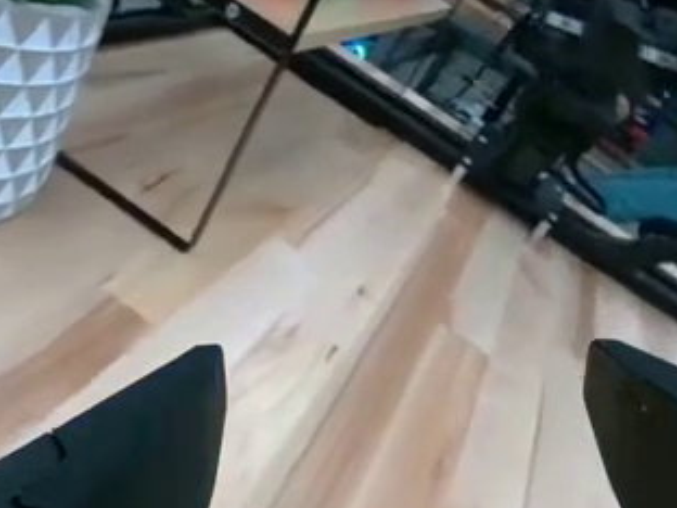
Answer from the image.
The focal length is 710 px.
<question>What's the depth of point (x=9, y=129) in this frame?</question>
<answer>0.323 meters</answer>
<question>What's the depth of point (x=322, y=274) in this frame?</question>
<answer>0.489 meters</answer>
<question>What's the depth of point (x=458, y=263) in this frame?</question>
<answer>0.609 meters</answer>
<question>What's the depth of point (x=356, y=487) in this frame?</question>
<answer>0.349 meters</answer>
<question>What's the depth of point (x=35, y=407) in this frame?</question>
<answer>0.296 meters</answer>
